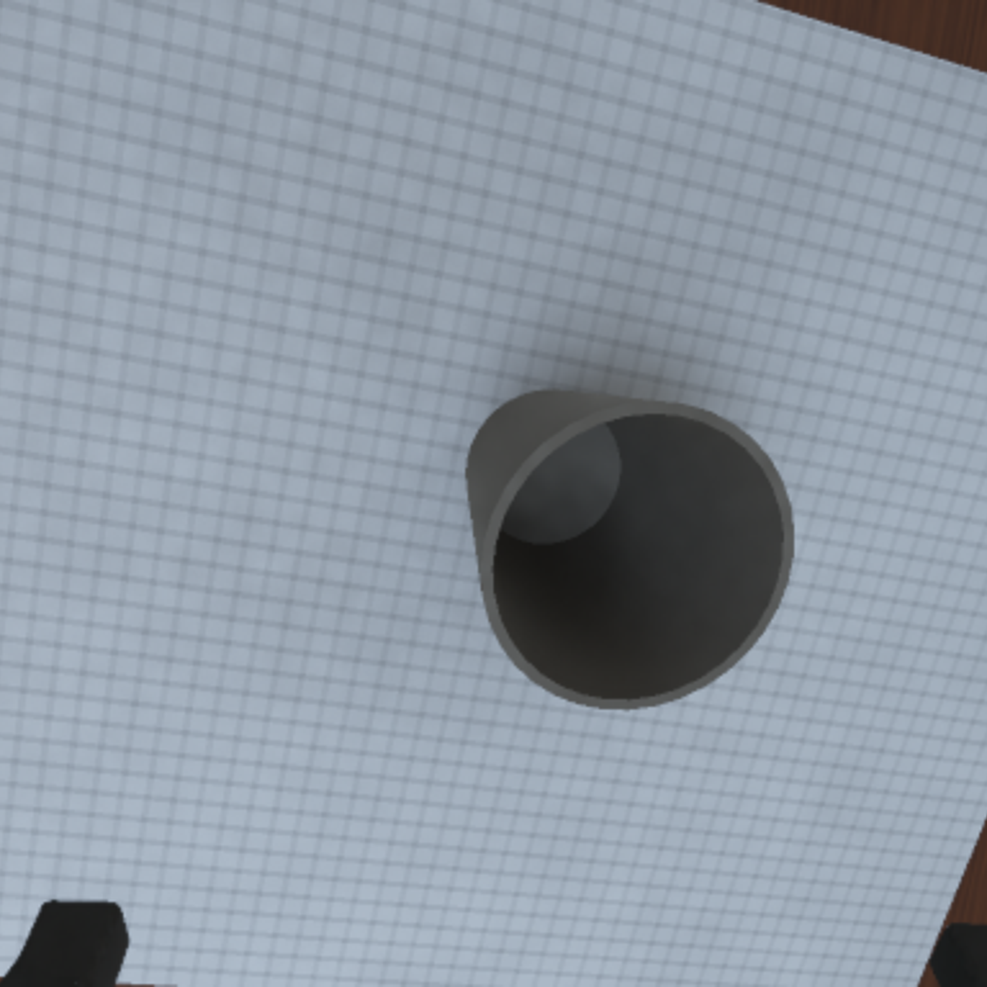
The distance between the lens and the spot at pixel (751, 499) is 9.4 inches.
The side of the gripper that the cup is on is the right.
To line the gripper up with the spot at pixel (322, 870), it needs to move 2.4 inches left.
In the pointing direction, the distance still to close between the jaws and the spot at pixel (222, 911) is 5.8 inches.
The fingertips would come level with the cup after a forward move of 7.3 inches.
